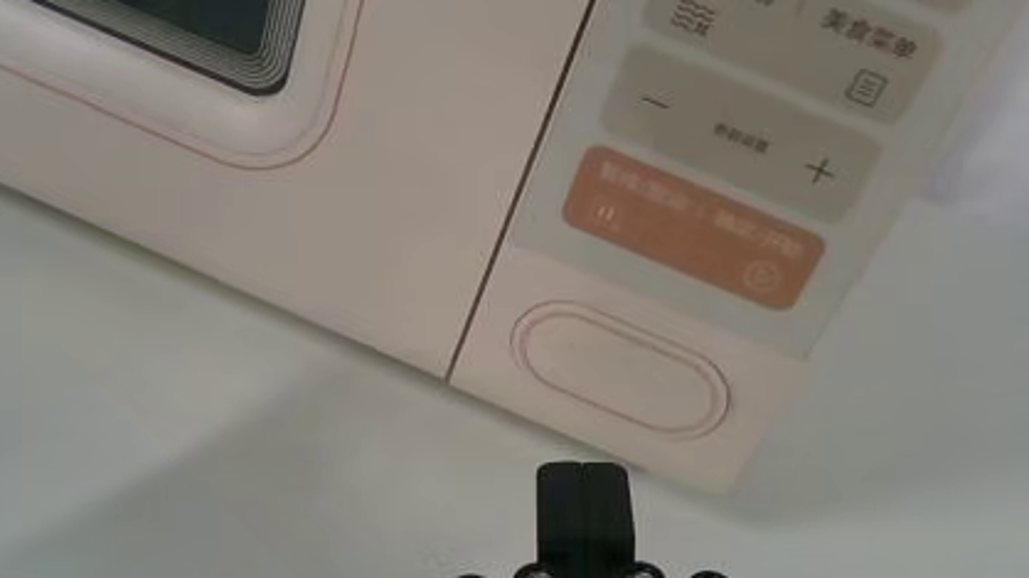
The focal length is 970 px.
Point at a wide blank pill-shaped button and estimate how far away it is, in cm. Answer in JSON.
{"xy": [621, 367], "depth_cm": 24.9}
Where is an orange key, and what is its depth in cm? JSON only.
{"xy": [695, 232], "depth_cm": 22.7}
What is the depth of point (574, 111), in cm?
22.2
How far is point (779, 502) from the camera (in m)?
0.290
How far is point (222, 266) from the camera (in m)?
0.268
